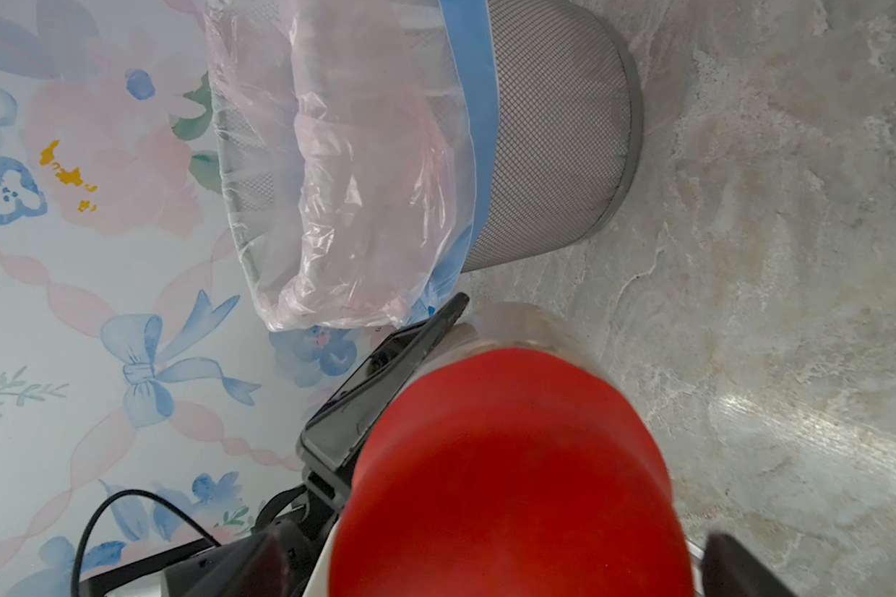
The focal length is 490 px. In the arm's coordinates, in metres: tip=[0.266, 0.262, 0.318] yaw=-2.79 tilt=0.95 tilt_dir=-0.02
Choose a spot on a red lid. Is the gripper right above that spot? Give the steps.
Red lid: at (511, 565)
Spot straight below the gripper: (500, 558)
Gap right in the picture: about 0.012 m
Gap up in the picture: about 0.010 m
Picture right, in the arm's axes = (cos(yaw), sin(yaw)) = (cos(-2.79), sin(-2.79)) = (-0.939, -0.344)
Picture up, in the arm's axes = (-sin(yaw), cos(yaw)) = (0.344, -0.939)
Move = gap right * picture right + gap up * picture up = 0.012 * (-0.939, -0.344) + 0.010 * (0.344, -0.939) = (-0.008, -0.014) m
Goal = tip + move = (0.266, 0.262) + (-0.008, -0.014) = (0.258, 0.248) m
Distance to move = sqrt((-0.008)^2 + (-0.014)^2) = 0.016 m
Lined up (within 0.02 m)? 0.016 < 0.02, so yes
